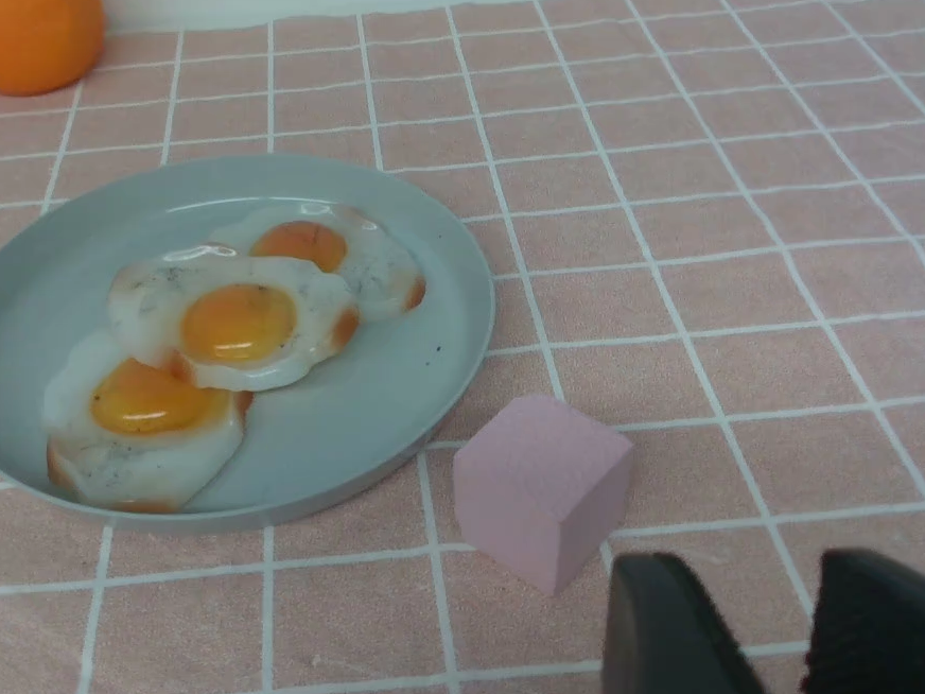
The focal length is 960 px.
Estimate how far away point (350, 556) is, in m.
0.276
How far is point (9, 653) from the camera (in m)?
0.261
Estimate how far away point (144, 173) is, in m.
0.390
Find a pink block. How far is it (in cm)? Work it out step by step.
Position in the image: (540, 486)
Edge pixels: (491, 558), (585, 415)
Span in pixels = √((585 − 491)² + (558 − 415)²) = 171 px
True span ≈ 4.7 cm
Depth = focal length × true span / span in pixels = 960 × 4.7 / 171 = 26.4 cm
